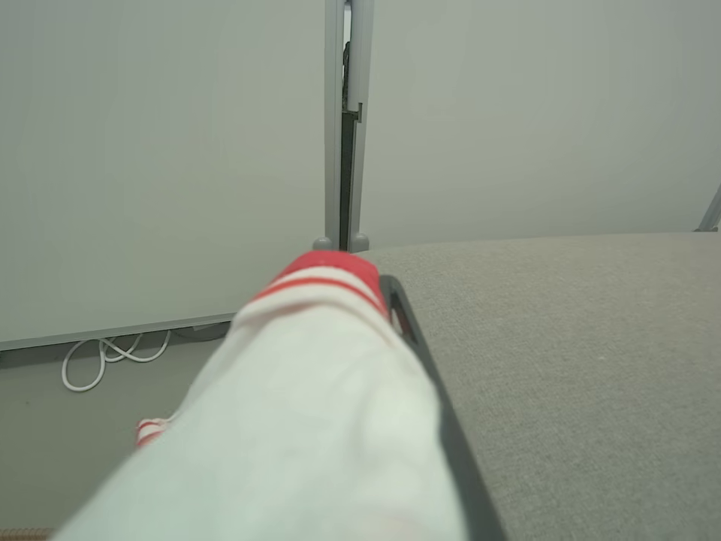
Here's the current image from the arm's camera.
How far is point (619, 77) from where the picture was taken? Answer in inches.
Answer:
Its depth is about 28.6 inches.
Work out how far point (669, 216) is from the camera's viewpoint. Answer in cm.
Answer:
Around 98.9 centimetres.
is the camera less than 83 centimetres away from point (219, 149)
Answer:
yes
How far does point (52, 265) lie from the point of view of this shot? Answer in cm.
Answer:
Around 64.9 centimetres.
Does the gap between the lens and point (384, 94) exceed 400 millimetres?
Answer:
yes
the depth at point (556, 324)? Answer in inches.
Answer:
Roughly 12.9 inches from the viewpoint.
